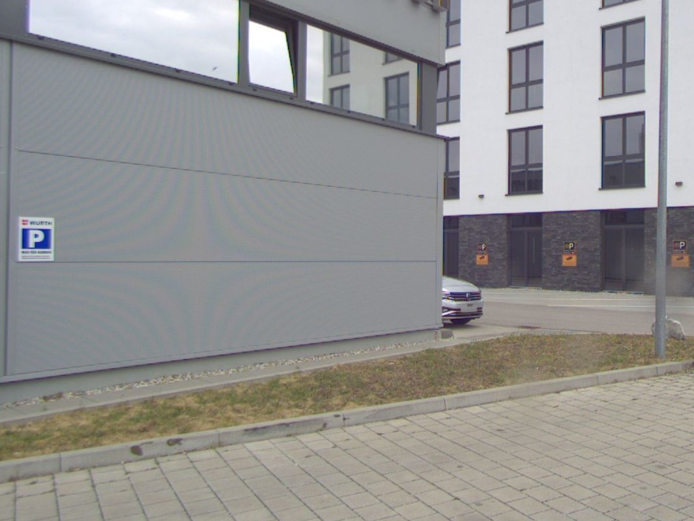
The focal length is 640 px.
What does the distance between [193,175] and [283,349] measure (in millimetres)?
2478

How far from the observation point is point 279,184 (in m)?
8.48

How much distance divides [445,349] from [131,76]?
4868 millimetres

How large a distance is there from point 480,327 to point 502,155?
14669 millimetres

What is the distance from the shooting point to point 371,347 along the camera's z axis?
9481mm

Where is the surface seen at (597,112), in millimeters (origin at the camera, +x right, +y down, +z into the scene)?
(9070, -5155, 22050)

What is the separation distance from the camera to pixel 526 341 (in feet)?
29.2

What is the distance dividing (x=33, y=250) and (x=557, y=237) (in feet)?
65.0

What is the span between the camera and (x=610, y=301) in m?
16.4

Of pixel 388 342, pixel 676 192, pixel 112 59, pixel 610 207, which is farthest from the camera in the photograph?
pixel 610 207

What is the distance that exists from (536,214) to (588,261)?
3154 mm

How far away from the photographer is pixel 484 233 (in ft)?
84.6

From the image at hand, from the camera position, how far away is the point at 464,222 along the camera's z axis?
26596 mm

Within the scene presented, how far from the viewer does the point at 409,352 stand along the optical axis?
8380mm

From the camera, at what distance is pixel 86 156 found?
6898 millimetres

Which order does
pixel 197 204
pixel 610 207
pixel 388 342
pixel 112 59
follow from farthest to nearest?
pixel 610 207 → pixel 388 342 → pixel 197 204 → pixel 112 59

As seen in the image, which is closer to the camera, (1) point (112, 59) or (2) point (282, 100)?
(1) point (112, 59)

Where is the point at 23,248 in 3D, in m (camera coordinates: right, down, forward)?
(-2.98, -0.12, 6.60)

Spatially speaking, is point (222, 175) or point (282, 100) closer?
point (222, 175)

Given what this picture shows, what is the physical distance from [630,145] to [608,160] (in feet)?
3.06

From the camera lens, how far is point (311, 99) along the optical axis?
351 inches

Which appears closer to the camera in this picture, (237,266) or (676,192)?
(237,266)

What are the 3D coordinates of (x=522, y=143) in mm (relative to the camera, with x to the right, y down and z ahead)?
(6939, -4436, 24468)
